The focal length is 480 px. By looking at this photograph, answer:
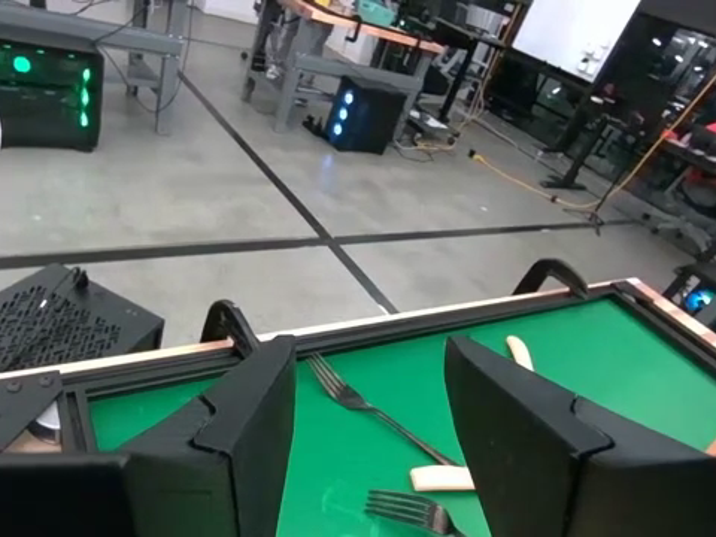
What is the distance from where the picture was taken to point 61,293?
75.9 centimetres

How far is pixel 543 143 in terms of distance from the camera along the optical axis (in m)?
5.279

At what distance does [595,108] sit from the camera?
374.9 cm

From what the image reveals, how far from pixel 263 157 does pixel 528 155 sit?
10.078ft

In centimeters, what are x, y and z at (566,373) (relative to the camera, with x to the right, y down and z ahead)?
(26.6, 13.5, 63.5)

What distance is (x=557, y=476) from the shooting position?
6.6 cm

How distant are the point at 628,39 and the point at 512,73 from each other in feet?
5.462

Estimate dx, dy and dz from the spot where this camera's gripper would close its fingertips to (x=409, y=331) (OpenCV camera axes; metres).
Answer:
(0.056, 0.054, 0.461)

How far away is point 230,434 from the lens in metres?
0.062

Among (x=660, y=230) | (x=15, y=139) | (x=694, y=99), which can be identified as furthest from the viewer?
(x=660, y=230)

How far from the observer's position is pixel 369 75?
127.93 inches

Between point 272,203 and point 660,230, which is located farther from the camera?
point 660,230

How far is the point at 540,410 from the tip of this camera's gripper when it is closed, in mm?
45

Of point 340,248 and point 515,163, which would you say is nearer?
point 340,248

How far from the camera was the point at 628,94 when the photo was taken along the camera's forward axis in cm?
364.1

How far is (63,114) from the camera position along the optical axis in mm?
2097

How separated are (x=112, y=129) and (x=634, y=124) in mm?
3519

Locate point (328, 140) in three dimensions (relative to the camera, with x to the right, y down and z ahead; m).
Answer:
(-0.208, -0.886, 3.366)

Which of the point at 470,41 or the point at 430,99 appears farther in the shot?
the point at 430,99

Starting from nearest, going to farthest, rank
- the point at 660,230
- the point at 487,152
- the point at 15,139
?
the point at 15,139, the point at 660,230, the point at 487,152

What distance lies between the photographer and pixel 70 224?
5.757ft

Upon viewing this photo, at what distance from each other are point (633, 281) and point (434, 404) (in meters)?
0.630

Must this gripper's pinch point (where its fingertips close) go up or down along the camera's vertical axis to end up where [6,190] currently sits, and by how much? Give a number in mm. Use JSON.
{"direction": "up", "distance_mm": 326}

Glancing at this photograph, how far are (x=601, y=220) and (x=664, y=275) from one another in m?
0.735

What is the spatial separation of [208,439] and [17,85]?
2512mm

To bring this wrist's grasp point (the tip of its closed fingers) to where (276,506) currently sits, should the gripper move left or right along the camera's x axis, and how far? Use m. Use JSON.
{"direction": "left", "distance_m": 0.018}

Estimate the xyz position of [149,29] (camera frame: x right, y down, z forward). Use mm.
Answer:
(-1072, -1231, 2416)
